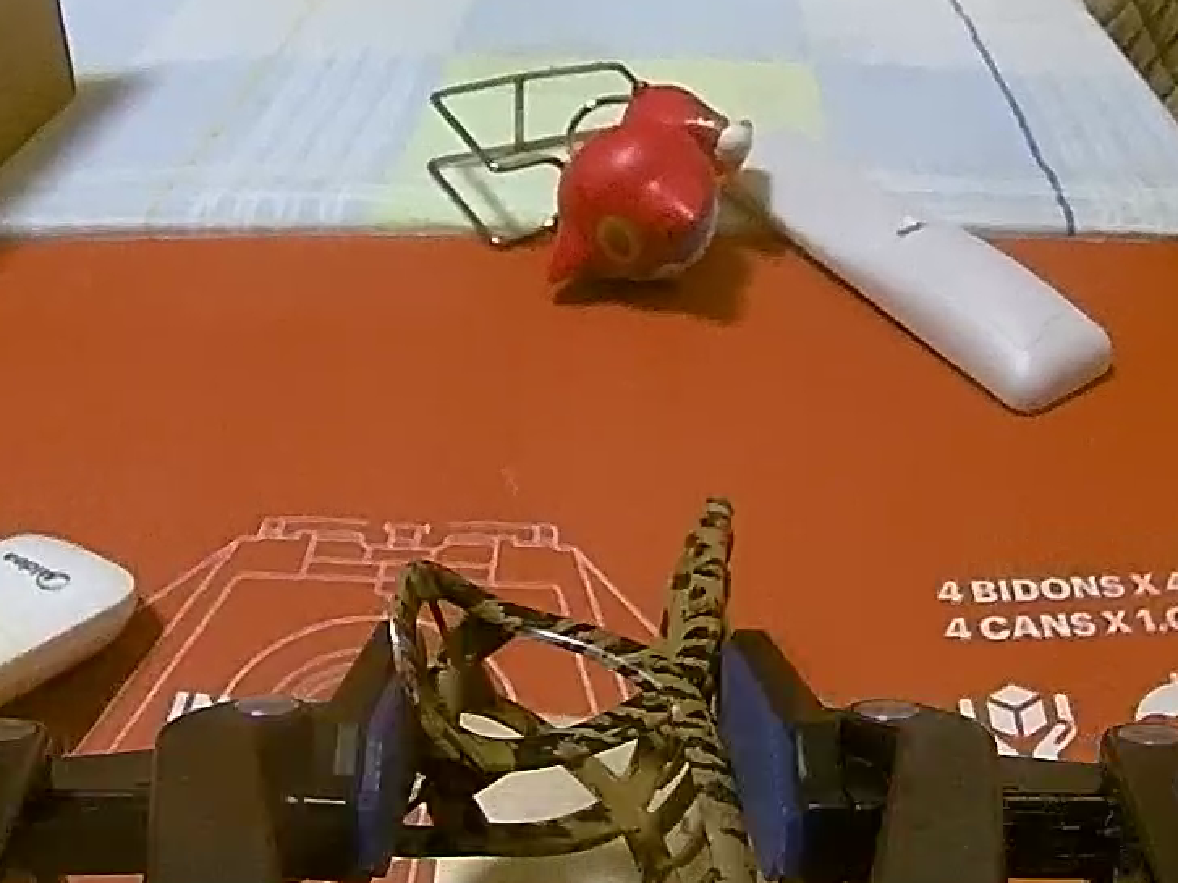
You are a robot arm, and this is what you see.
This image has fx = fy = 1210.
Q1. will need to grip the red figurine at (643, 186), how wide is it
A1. 4.5 cm

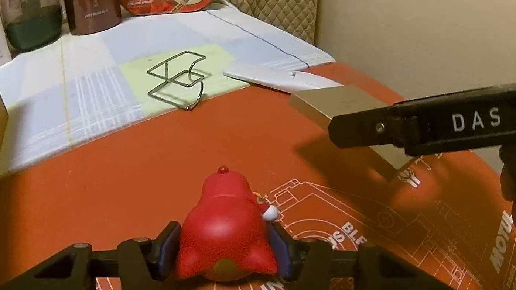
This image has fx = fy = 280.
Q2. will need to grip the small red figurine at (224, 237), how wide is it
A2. 4.0 cm

